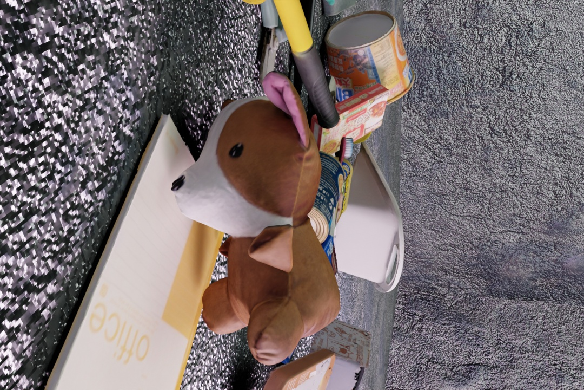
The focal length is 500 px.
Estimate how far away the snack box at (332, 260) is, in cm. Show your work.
Edge pixels: (332, 235), (287, 363)
Real size ≈ 17.8 cm
Size in pixels = sqrt((332 - 287)^2 + (363 - 235)^2) = 136 px
Depth = focal length * real size / size in pixels = 500 * 17.8 / 136 = 65.4 cm
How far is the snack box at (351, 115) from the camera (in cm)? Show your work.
Edge pixels: (312, 133), (389, 93)
Real size ≈ 13.5 cm
Size in pixels = sqrt((389 - 312)^2 + (133 - 93)^2) = 87 px
Depth = focal length * real size / size in pixels = 500 * 13.5 / 87 = 77.6 cm
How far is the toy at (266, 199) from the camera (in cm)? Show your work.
Edge pixels: (227, 101), (288, 357)
Real size ≈ 20.1 cm
Size in pixels = sqrt((288 - 227)^2 + (357 - 101)^2) = 263 px
Depth = focal length * real size / size in pixels = 500 * 20.1 / 263 = 38.2 cm
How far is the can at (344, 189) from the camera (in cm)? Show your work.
Edge pixels: (341, 161), (336, 225)
Real size ≈ 10.0 cm
Size in pixels = sqrt((341 - 336)^2 + (225 - 161)^2) = 64 px
Depth = focal length * real size / size in pixels = 500 * 10.0 / 64 = 78.1 cm
